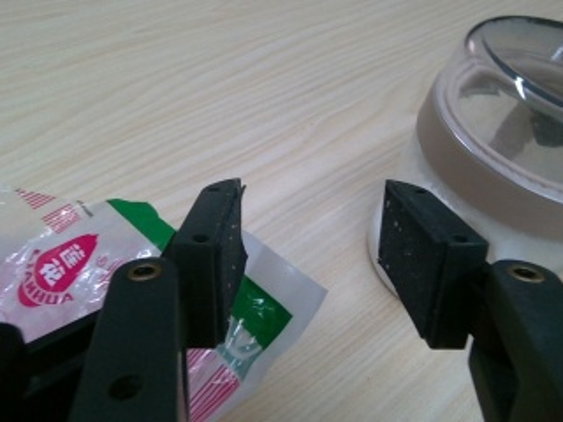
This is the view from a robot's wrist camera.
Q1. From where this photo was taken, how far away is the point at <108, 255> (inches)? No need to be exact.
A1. around 5 in

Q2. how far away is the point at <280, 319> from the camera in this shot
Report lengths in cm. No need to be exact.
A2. around 11 cm

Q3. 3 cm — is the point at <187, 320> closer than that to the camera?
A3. no

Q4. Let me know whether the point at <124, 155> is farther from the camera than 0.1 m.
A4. yes

